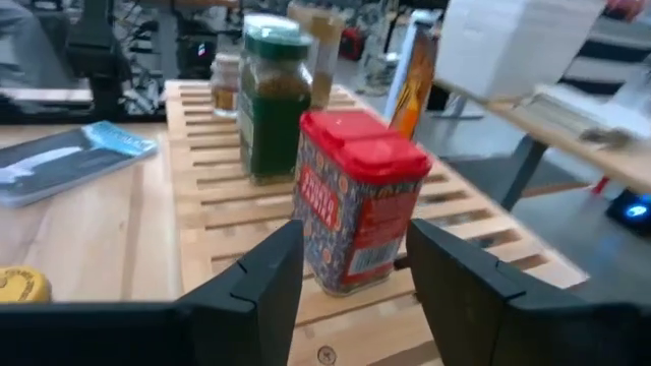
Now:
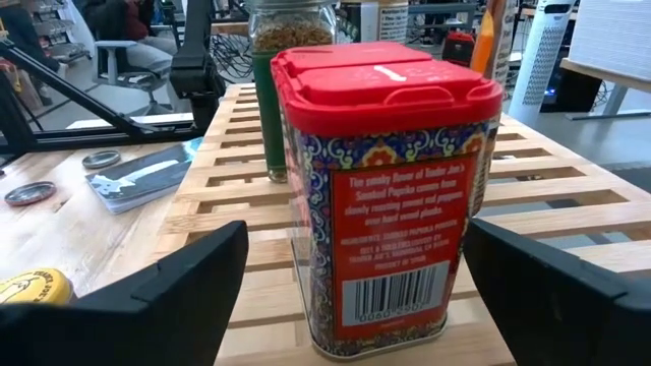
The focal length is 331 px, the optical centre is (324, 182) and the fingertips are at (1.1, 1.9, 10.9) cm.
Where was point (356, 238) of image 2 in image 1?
[368, 228]
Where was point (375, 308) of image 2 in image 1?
[365, 264]
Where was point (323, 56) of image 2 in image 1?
[341, 126]
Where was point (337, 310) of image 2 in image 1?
[347, 267]
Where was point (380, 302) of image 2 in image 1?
[368, 260]
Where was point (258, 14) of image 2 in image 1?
[258, 62]
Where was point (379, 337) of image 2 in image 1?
[362, 280]
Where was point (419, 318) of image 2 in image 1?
[382, 268]
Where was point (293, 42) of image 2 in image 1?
[286, 90]
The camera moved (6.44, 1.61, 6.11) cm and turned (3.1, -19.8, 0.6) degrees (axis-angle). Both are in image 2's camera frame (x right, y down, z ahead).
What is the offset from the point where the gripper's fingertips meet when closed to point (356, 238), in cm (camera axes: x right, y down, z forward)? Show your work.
Match in image 1: (368, 228)
Lens distortion: small
With the camera's turn undone = (368, 228) rotated by (-3.1, 19.8, -0.6) degrees = (497, 252)
Parallax in x = 497 - 356 = 141 px
Pixels from centre = 497 - 324 = 173 px
Depth = (focal length * move right - pixels from centre * move ahead) / parallax = (331 * 6.44 - 173 * 6.11) / 141 = (2131.64 - 1057.03) / 141 = 1074.61 / 141 = 7.6 cm
Right of the camera = (x - centre x) * depth / focal length = (356 - 324) * 7.6 / 331 = 0.7 cm
Down from the camera = (y - centre y) * depth / focal length = (238 - 182) * 7.6 / 331 = 1.3 cm
From the fingertips = (right, down, depth) - fingertips = (0.7, 1.3, 7.6) - (1.1, 1.9, 10.9) = (-0.4, -0.6, -3.3) cm
Between the fingers? maybe
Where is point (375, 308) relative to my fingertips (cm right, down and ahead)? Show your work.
Match in image 1: (365, 264)
Lens distortion: small
With the camera's turn undone = (365, 264) rotated by (-3.1, 19.8, -0.6) degrees = (495, 293)
Parallax in x = 495 - 375 = 120 px
Pixels from centre = 495 - 324 = 171 px
Depth = (focal length * move right - pixels from centre * move ahead) / parallax = (331 * 6.44 - 171 * 6.11) / 120 = (2131.64 - 1044.81) / 120 = 1086.83 / 120 = 9.1 cm
Right of the camera = (x - centre x) * depth / focal length = (375 - 324) * 9.1 / 331 = 1.4 cm
Down from the camera = (y - centre y) * depth / focal length = (308 - 182) * 9.1 / 331 = 3.5 cm
From the fingertips = (right, down, depth) - fingertips = (1.4, 3.5, 9.1) - (1.1, 1.9, 10.9) = (0.3, 1.6, -1.8) cm
Between the fingers? yes
